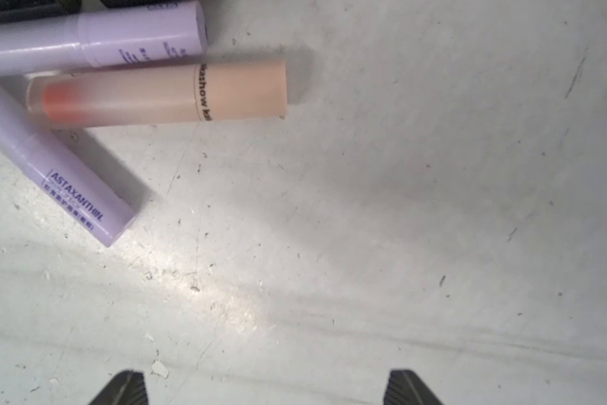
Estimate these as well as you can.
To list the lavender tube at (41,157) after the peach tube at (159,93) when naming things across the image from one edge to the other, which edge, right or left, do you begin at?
right

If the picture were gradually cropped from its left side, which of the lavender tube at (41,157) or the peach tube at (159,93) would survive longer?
the peach tube

